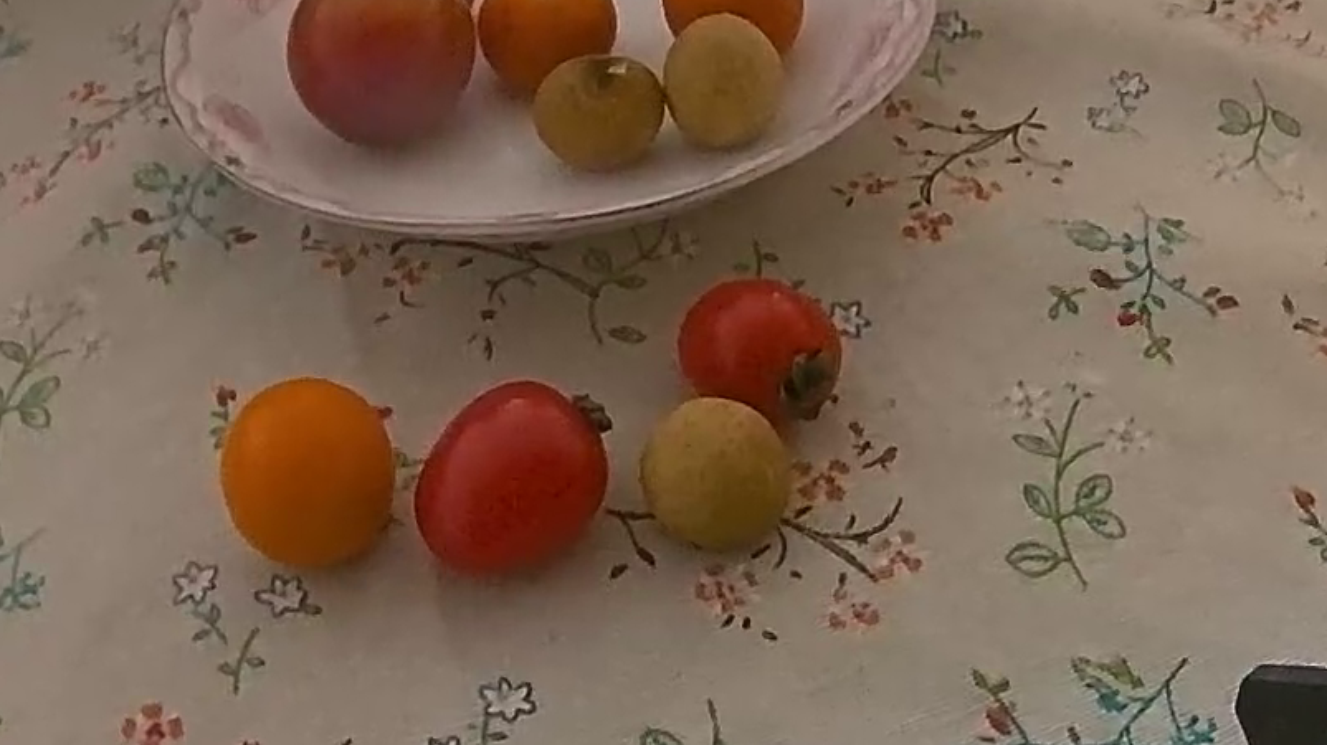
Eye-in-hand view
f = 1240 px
Is the orange fruit at (306, 471) found to the left or right of the red tomato at (509, 476) in this wrist-cam image?
(A) right (B) left
B
What displacement of the red tomato at (509, 476), in camera-frame left/right, up/down and forward/back, would make it coincide with the tan longan at (716, 471)?
(A) left: 3 cm; up: 0 cm; back: 0 cm (B) right: 3 cm; up: 0 cm; back: 0 cm
B
Is the orange fruit at (306, 471) narrow enough to go between the gripper's fingers at their full opening of 7 cm?
(A) No (B) Yes
B
If the fingers spread to 1 cm, is the tan longan too wide for them?
(A) No (B) Yes
B
